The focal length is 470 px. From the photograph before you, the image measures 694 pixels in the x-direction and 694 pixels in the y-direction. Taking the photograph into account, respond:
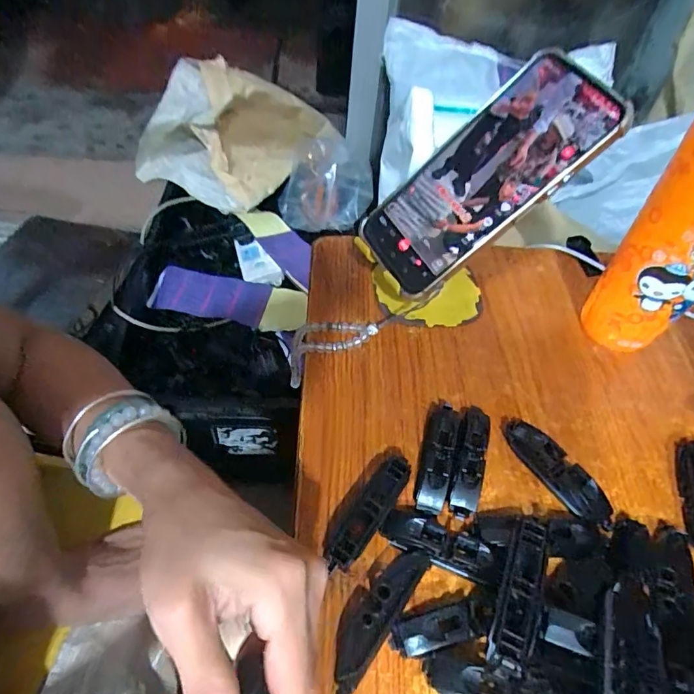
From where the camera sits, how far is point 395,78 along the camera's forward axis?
97.3 centimetres

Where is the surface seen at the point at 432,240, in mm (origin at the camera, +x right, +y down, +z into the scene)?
(60, -74, 339)

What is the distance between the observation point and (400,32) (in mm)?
956

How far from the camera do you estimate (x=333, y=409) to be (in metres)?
0.331

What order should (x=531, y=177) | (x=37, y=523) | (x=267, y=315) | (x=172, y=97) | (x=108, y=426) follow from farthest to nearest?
(x=172, y=97) > (x=267, y=315) > (x=531, y=177) > (x=37, y=523) > (x=108, y=426)

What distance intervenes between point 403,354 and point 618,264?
167 mm

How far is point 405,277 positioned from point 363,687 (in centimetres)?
25.1

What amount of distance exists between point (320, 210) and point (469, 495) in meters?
0.792

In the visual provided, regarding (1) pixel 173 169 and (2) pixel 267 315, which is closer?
(2) pixel 267 315

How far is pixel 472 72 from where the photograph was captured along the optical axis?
958mm

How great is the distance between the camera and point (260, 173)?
0.969 meters

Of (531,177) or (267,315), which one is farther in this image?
(267,315)

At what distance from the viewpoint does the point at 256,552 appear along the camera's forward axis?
0.572 feet

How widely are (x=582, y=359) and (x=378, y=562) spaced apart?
9.38 inches

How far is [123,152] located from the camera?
5.487ft

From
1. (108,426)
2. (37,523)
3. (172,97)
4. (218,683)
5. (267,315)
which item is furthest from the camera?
(172,97)

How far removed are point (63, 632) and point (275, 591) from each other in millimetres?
355

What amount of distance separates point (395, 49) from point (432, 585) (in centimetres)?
98.3

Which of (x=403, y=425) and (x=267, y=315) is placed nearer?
(x=403, y=425)

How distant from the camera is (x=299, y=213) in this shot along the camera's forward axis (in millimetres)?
972

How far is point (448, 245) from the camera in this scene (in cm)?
33.3

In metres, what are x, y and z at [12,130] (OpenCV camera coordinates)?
(-1.219, -0.785, 1.684)

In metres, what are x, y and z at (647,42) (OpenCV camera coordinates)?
(0.876, -0.888, 1.479)
